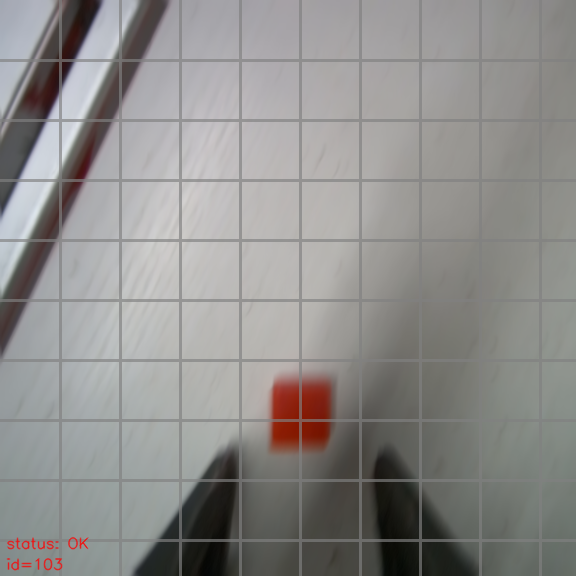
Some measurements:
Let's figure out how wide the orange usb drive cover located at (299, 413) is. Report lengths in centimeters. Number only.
1.8
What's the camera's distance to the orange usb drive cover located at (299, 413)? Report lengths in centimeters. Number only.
9.7
